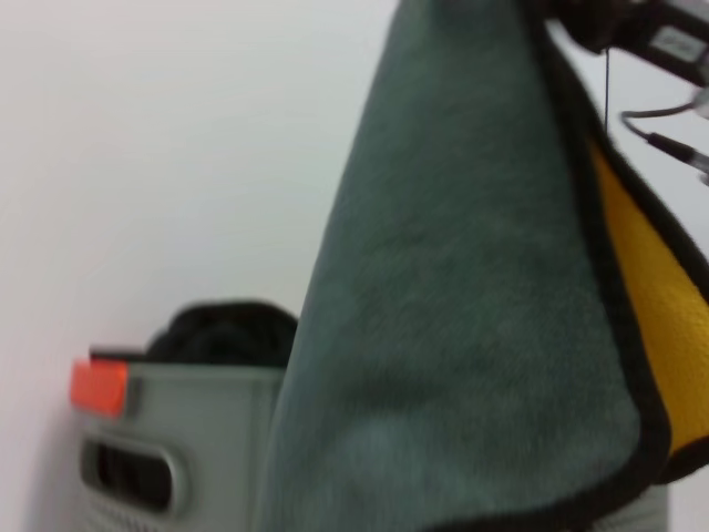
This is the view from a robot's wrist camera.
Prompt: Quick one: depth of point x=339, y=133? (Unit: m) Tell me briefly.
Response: Along the camera's viewing axis, point x=339, y=133 is 0.537 m out.

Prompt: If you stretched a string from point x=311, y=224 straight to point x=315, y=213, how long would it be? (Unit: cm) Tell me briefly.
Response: Measured point to point, point x=311, y=224 and point x=315, y=213 are 0.9 cm apart.

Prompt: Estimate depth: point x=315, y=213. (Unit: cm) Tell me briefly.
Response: In this image, the depth of point x=315, y=213 is roughly 51.1 cm.

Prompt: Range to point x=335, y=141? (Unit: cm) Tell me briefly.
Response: The camera is separated from point x=335, y=141 by 53.3 cm.

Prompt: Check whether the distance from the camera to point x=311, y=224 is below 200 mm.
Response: nope

